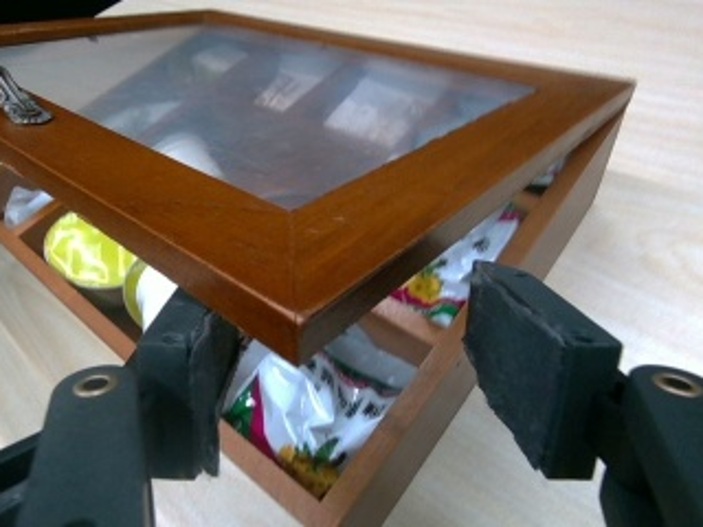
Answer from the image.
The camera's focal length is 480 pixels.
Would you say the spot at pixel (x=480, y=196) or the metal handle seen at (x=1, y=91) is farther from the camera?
the metal handle seen at (x=1, y=91)
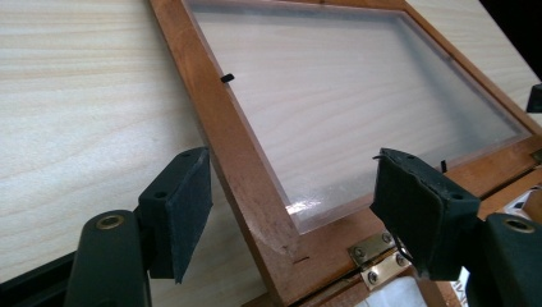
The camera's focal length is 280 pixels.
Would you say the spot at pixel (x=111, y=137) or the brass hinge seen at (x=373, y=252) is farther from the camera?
the spot at pixel (x=111, y=137)
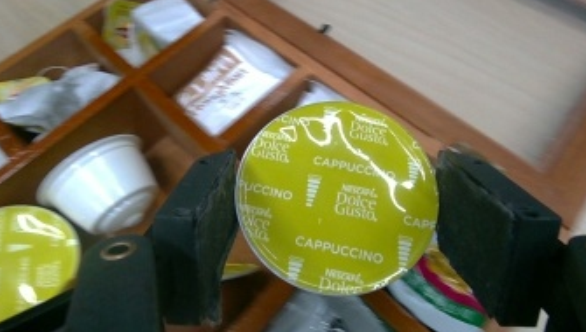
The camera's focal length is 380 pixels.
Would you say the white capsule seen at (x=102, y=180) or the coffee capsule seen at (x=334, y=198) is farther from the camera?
the white capsule
